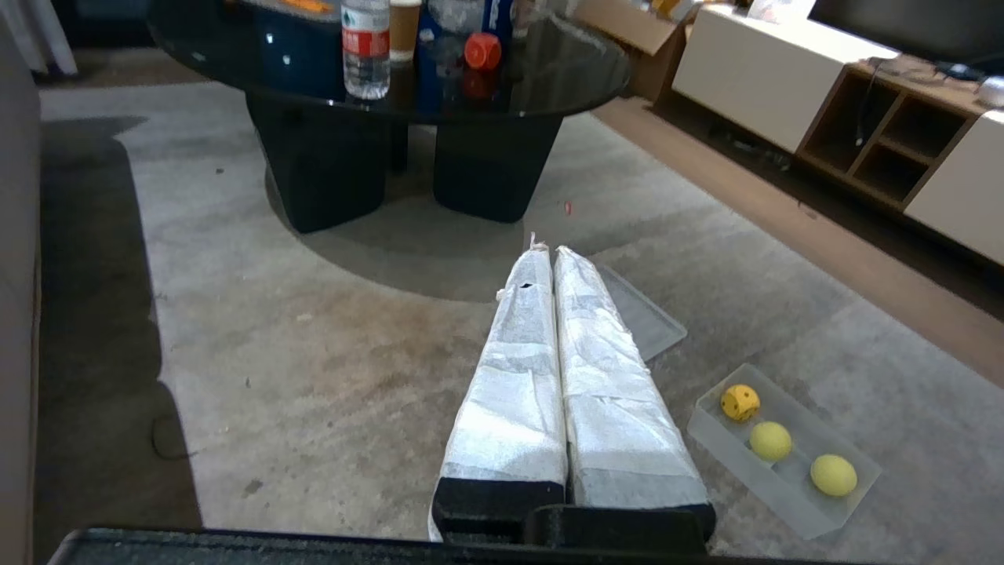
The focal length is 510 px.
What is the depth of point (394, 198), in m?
1.350
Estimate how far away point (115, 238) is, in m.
1.076
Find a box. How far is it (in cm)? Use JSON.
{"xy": [649, 36], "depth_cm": 219.0}
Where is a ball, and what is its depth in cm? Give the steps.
Pixel: (769, 436)
Endpoints: (757, 454), (783, 427)
Apparent span = sqrt((783 - 757)^2 + (454 - 427)^2) = 37 px
True span: about 6.6 cm
Distance from the camera = focal length * true span / apparent span = 510 * 6.6 / 37 = 91.0 cm
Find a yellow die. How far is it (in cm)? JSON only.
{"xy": [740, 401], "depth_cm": 94.0}
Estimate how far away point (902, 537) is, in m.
0.847
